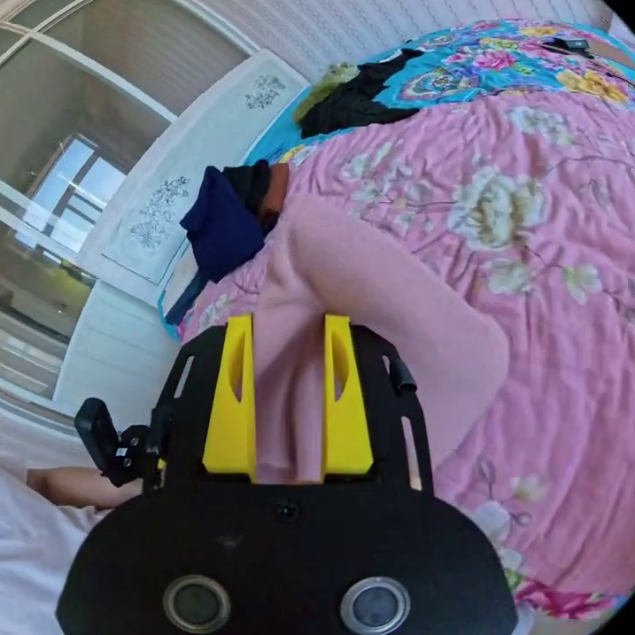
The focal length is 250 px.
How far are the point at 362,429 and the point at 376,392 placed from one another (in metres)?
0.015

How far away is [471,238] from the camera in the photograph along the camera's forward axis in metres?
0.313

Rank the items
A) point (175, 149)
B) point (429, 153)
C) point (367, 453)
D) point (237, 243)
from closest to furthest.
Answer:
point (367, 453) → point (429, 153) → point (237, 243) → point (175, 149)

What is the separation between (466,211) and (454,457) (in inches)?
13.38

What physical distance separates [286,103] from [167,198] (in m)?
1.026

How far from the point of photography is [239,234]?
0.621 metres

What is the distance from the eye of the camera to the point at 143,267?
39.94 inches

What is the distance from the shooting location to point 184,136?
985 millimetres

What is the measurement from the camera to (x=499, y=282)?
0.851ft

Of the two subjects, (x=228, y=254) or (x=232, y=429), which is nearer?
(x=232, y=429)

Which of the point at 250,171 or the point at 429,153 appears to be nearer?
the point at 429,153

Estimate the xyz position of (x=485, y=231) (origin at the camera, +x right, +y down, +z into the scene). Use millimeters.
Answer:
(244, -120, 301)

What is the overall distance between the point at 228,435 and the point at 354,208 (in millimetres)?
508

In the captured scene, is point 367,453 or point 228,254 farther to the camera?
point 228,254

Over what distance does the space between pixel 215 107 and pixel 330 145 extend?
38.03 inches

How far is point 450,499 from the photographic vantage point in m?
0.198

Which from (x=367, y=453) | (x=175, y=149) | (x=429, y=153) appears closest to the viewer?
(x=367, y=453)

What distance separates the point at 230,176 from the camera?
62.6cm

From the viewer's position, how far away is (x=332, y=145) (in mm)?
674

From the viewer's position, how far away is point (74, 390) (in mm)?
964

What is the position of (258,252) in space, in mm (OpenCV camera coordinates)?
(-160, -177, 648)

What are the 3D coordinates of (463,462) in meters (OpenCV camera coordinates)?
(0.153, 0.146, 0.207)

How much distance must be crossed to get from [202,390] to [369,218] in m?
0.454
